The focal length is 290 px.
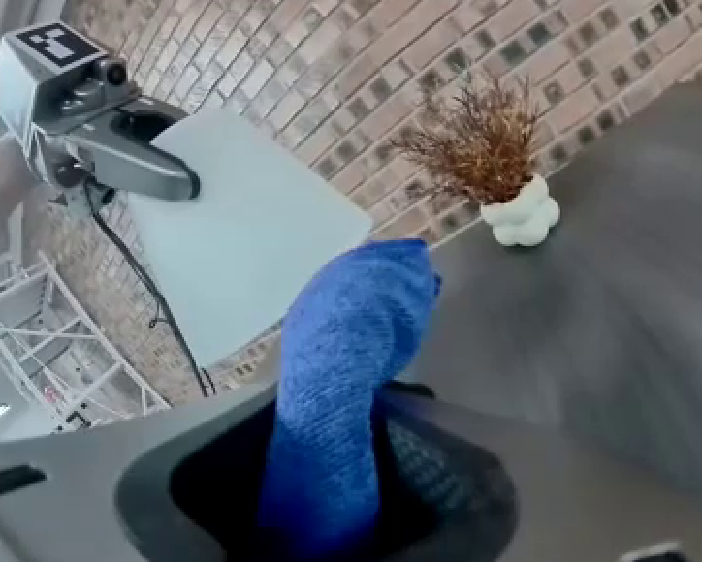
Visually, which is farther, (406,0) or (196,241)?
(406,0)

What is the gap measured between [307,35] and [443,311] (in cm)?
69.2

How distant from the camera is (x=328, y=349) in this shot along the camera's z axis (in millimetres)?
97

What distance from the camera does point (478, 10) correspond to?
45.8 centimetres

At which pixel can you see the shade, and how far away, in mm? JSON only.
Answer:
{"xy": [243, 229], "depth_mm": 185}

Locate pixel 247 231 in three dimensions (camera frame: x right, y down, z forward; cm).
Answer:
(-7.0, -3.3, 18.5)

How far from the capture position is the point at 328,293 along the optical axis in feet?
0.362

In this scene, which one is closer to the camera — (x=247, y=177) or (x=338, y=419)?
(x=338, y=419)

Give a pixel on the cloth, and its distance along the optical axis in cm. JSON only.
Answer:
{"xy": [342, 374], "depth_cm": 9.2}

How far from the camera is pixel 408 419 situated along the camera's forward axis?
0.085 meters

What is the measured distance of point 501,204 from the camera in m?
0.398

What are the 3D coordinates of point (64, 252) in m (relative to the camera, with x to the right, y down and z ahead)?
(-1.782, -0.124, 1.322)

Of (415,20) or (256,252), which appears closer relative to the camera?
(256,252)

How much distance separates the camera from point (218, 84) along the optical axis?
0.662 metres

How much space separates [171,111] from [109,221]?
1.303 meters

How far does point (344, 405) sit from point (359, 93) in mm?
716

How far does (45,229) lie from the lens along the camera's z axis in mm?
1279

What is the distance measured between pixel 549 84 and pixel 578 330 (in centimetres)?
58.0

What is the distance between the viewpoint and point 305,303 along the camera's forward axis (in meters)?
0.110
